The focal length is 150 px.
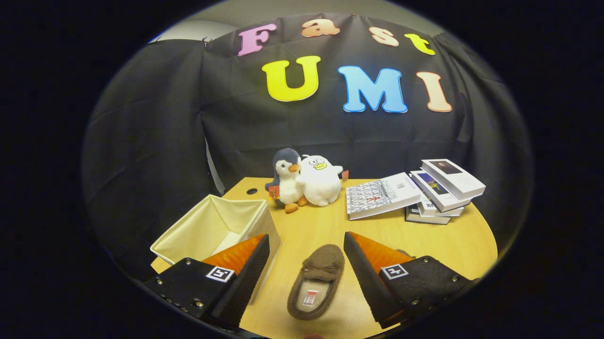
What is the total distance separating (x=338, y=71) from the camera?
0.62m

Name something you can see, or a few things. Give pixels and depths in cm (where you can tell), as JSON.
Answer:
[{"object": "white duck", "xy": [321, 181], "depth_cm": 51.0}, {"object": "brown slipper-like shoe", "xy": [315, 281], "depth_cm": 26.4}, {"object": "open book", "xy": [380, 194], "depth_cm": 45.7}, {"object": "cream fabric storage box", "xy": [218, 230], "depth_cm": 38.3}, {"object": "grey penguin", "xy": [286, 181], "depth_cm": 51.9}, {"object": "wooden table", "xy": [439, 245]}]

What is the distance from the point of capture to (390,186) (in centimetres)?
47.1

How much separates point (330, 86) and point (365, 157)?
0.47 meters

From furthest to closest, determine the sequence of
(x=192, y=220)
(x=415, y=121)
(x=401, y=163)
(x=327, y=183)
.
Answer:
1. (x=401, y=163)
2. (x=415, y=121)
3. (x=327, y=183)
4. (x=192, y=220)

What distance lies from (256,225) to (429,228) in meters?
0.47

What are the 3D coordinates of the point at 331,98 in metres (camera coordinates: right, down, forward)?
(0.127, -0.454, 0.693)

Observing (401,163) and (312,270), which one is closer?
(312,270)

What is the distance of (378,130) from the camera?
711 millimetres

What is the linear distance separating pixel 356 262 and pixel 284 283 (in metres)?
0.29

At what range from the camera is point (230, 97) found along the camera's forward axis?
738mm

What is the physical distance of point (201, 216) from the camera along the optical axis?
0.33 m

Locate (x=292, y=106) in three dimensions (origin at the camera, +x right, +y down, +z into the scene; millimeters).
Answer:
(-73, -422, 742)

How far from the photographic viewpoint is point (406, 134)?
677 millimetres

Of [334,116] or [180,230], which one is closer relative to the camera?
[180,230]

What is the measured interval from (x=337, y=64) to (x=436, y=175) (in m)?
0.76

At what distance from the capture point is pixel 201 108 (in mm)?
761

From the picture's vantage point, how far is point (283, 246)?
0.39 meters
